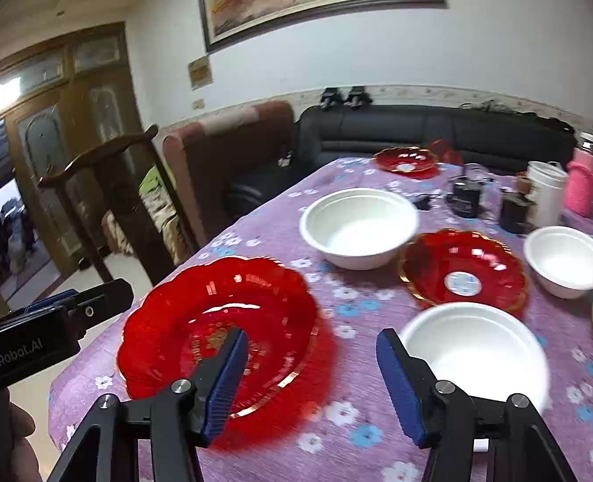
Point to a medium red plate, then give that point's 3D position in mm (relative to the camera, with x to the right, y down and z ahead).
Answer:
(463, 273), at (210, 37, 292)

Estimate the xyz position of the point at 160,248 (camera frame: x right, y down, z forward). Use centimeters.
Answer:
(-43.6, 1.7, 79.2)

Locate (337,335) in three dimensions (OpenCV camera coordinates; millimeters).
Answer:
(40, 93, 255)

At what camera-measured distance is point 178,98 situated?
2.372 metres

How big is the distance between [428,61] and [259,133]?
45.77 inches

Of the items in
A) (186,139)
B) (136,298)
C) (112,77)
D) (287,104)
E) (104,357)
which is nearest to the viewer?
(104,357)

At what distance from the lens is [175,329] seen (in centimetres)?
28.2

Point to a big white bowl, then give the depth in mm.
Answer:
(360, 226), 393 mm

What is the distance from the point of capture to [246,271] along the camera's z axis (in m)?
0.315

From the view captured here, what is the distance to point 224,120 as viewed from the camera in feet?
4.505

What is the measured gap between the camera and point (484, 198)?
17.72 inches

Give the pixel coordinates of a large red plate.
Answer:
[220,328]

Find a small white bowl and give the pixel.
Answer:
[565, 262]

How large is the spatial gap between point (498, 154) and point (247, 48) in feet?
6.316

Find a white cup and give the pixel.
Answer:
[545,193]

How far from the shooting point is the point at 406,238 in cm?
28.8

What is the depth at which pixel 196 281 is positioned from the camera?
0.312 meters

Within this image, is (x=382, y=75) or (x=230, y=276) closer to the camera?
(x=230, y=276)

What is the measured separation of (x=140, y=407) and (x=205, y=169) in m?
1.422

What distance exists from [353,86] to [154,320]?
5.918 feet

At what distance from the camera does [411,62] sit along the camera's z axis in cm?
130.3

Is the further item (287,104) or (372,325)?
(287,104)
